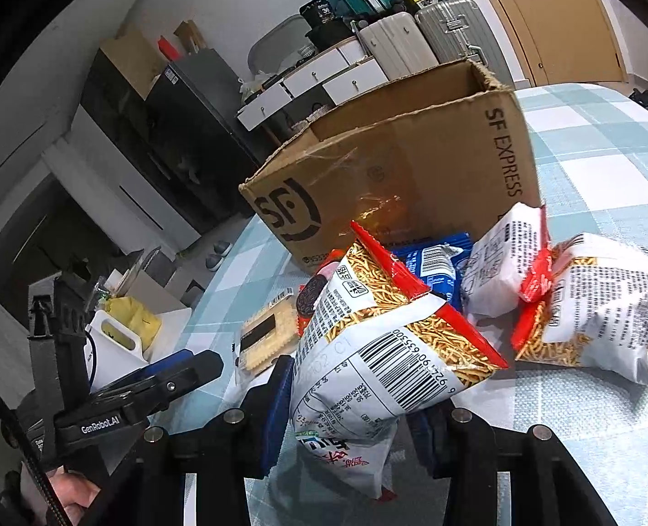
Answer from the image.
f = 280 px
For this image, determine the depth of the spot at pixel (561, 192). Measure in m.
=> 0.15 metres
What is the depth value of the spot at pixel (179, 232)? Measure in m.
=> 2.87 metres
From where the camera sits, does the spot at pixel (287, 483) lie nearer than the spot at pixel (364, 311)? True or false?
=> false
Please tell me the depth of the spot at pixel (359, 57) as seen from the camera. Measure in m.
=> 1.27 metres
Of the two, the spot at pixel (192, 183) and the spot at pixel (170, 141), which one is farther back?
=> the spot at pixel (192, 183)
